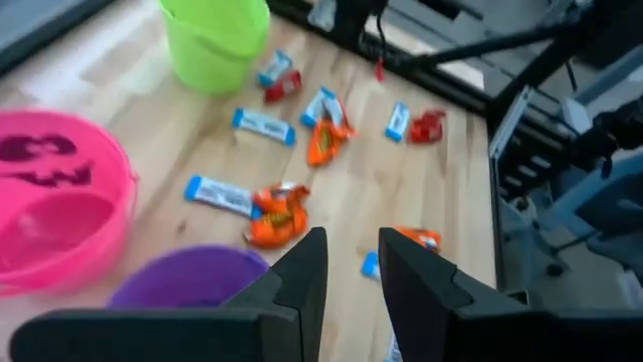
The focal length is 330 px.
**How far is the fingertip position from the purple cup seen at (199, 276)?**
around 9.2 inches

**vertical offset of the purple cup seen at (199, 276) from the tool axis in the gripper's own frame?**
4.9 inches down

